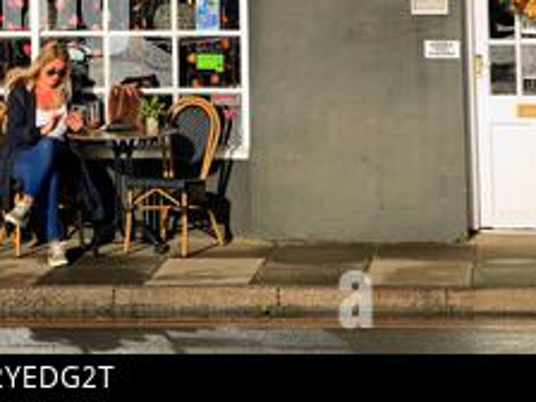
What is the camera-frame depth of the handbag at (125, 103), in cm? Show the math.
Edge pixels: (125, 83), (125, 129)
True size parallel to the image plane: about 36.5 cm
Apparent size = 129 - 83 = 46 px
Focal length: about 1870 px
Distance from the camera = focal length * true size / apparent size = 1870 * 36.5 / 46 = 1483.8 cm
